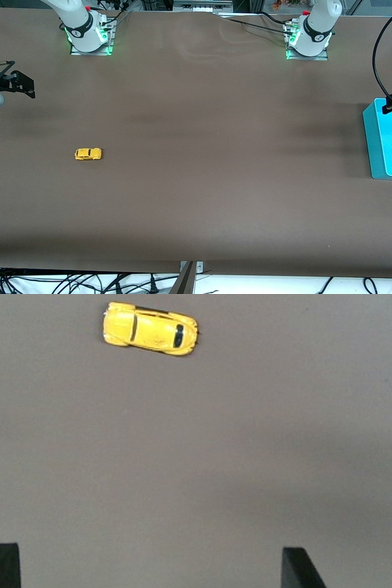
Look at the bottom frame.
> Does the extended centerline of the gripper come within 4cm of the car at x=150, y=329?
No.
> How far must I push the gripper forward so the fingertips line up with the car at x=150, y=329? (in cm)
33.7cm.
